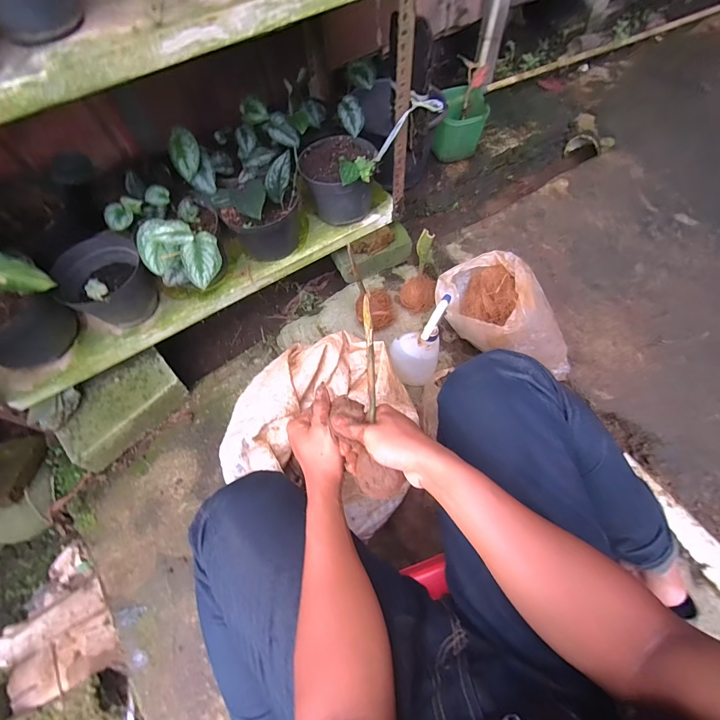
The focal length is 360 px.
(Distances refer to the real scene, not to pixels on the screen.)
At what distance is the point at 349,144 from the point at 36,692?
1244 millimetres

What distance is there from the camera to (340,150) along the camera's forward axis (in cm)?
86.6

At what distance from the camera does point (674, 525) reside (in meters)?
0.763

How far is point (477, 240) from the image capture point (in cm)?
107.5

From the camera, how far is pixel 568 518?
1.294ft

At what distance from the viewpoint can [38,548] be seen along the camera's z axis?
0.819m

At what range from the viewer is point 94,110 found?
87.5 cm

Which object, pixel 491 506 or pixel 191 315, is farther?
pixel 191 315

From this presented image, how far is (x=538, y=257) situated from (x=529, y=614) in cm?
94.7

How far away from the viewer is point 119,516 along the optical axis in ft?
2.507

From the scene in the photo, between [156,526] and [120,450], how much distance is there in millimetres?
192

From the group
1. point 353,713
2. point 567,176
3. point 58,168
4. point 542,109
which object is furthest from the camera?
point 542,109

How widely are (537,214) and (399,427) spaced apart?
1.011 metres

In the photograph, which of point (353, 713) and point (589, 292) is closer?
point (353, 713)

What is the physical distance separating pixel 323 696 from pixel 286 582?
12.2 centimetres

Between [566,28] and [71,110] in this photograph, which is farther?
[566,28]

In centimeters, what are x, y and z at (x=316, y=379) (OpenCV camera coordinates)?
(-9.2, 4.1, 76.7)

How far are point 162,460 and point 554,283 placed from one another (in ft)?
3.562

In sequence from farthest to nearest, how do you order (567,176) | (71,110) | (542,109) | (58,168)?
(542,109) → (567,176) → (71,110) → (58,168)

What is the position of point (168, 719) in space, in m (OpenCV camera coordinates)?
(-0.334, 0.626, 0.628)

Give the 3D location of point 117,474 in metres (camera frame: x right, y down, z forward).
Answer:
(-0.539, 0.255, 0.810)

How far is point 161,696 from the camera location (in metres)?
0.640

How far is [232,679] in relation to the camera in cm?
43.7
